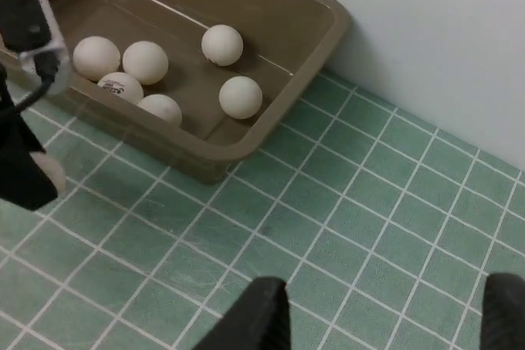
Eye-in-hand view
[request] Does the ball at pixel [242, 96] measure less than 6 cm from side to side?
[reply] yes
[request] what depth is the ball at pixel [242, 96] at
Give it in cm.
[reply] Looks like 63.0 cm.
